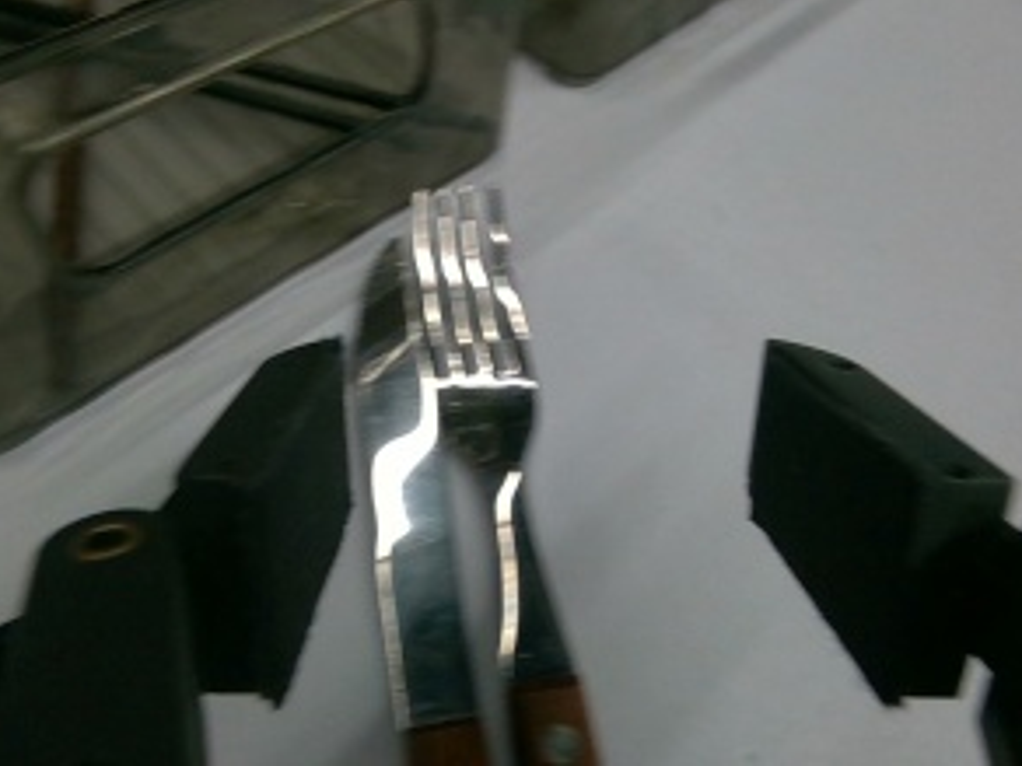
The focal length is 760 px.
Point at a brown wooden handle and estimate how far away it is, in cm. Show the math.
Position in the image: (551, 715)
Endpoints: (514, 729), (591, 720)
Size in the image = √((591 - 514)² + (729 - 720)²) = 78 px
Physical size ≈ 1.3 cm
Depth = focal length · physical size / size in the image = 760 · 1.3 / 78 = 12.7 cm
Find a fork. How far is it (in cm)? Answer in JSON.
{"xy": [474, 316], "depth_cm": 17.6}
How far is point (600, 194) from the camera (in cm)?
20.5
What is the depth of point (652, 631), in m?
0.14
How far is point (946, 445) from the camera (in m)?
0.07
